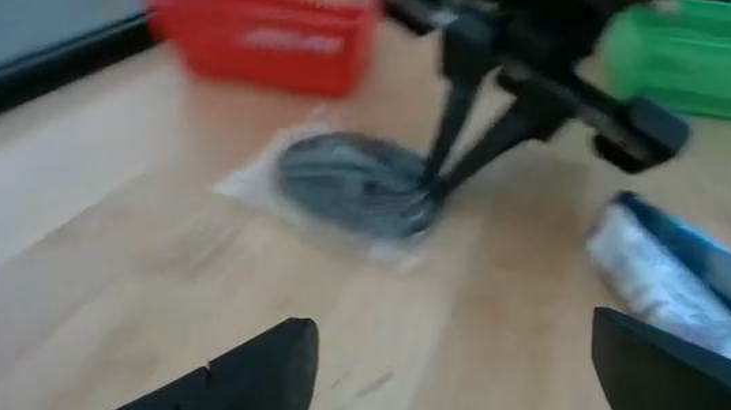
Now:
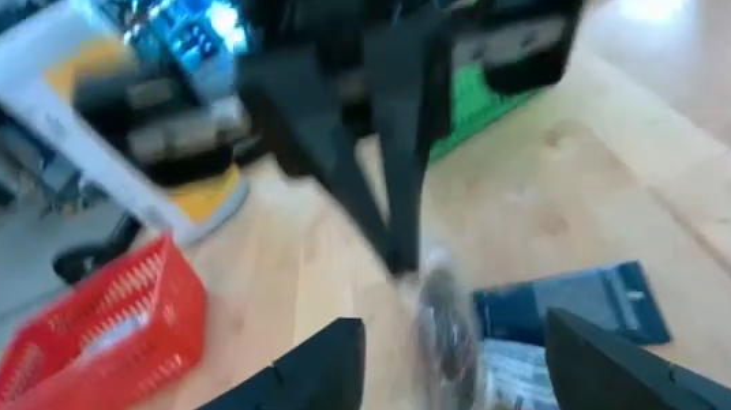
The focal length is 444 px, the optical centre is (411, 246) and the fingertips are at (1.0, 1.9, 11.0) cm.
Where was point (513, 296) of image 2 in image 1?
[691, 235]
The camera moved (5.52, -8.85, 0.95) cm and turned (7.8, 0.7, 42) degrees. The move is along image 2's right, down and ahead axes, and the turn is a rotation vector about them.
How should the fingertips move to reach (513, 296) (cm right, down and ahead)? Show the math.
Match in image 1: (691, 235)
Lens distortion: small
Corrected for the turn = (691, 235) rotated by (-7.8, -0.7, -42) degrees = (621, 112)
Parallax in y = 112 − 296 = -184 px
Pixels from centre = 112 − 246 = -134 px
Depth = (focal length × move down − pixels from centre × move ahead) / parallax = (444 × (-8.85) − (-134) × 0.95) / (-184) = (-3929.4 − (-127.3)) / (-184) = -3802.1 / (-184) = 20.7 cm
Right of the camera = (x − centre x) × depth / focal length = (513 − 411) × 20.7 / 444 = 4.8 cm
Down from the camera = (y − centre y) × depth / focal length = (296 − 246) × 20.7 / 444 = 2.3 cm
From the fingertips = (right, down, depth) − fingertips = (4.8, 2.3, 20.7) − (1.0, 1.9, 11.0) = (3.8, 0.4, 9.7) cm
Between the fingers? no
